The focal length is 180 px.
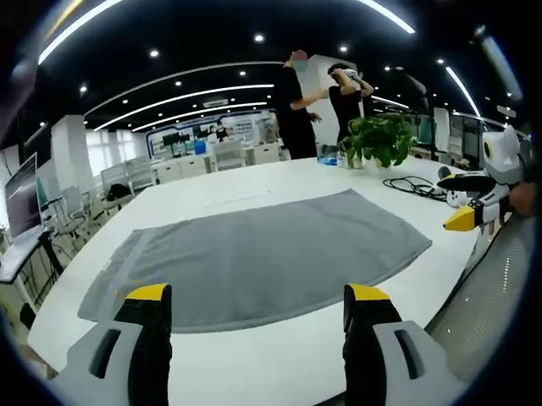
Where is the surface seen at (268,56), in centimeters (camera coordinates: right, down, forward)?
(6.8, -337.2, 301.0)

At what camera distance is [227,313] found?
8.14 inches

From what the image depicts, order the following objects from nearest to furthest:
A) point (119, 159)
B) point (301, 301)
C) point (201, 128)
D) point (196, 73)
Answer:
point (301, 301) → point (196, 73) → point (119, 159) → point (201, 128)

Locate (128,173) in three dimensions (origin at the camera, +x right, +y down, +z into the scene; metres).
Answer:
(-2.271, -0.525, 2.294)

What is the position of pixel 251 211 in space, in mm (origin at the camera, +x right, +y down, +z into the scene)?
(-42, 18, 508)

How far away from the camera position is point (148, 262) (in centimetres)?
31.3

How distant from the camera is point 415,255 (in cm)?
23.9

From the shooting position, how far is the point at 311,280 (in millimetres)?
250

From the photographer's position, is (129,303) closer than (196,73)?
Yes

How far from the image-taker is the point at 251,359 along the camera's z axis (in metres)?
0.14

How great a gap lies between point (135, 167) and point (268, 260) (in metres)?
3.08

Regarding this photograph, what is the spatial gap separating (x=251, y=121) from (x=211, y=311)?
600.0 centimetres

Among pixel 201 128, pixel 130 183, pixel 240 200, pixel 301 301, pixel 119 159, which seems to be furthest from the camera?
pixel 201 128

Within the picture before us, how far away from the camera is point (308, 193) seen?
0.60 meters

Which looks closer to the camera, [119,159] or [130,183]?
[130,183]

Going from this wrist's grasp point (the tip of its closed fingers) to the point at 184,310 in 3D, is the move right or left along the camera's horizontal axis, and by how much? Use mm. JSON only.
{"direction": "left", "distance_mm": 115}

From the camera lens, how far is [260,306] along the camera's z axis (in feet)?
0.71

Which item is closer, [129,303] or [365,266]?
[129,303]

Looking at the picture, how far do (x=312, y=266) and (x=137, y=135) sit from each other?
23.791ft

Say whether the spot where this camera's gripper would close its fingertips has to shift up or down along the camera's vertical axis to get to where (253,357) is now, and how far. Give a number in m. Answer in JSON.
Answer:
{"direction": "down", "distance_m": 0.116}

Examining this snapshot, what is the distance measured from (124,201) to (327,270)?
2.76 meters

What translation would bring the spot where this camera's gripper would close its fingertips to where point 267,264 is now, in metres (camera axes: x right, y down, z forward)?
(0.005, 0.050, 0.174)

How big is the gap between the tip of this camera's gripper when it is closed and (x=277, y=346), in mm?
114

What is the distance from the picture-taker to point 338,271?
25.5cm

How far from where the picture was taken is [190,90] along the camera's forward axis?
4080 millimetres

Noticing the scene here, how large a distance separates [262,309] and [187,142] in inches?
233.68

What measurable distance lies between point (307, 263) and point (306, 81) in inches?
164.81
